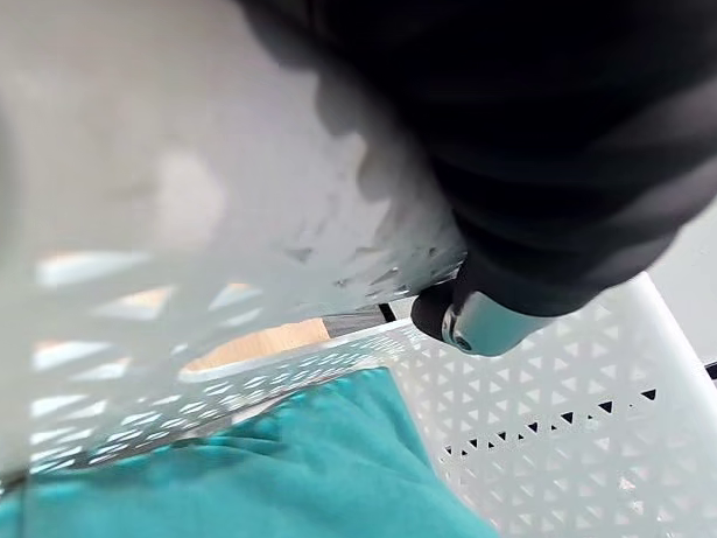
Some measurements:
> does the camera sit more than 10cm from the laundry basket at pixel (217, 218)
no
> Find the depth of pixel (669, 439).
15.5cm
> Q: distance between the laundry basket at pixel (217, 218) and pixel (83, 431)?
7.6cm
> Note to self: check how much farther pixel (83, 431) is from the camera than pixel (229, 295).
2.4cm
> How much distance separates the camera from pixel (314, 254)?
6.1cm
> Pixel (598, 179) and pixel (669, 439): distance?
18.0cm
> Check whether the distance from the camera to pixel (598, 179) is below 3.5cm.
no
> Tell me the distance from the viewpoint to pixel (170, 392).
9.1cm
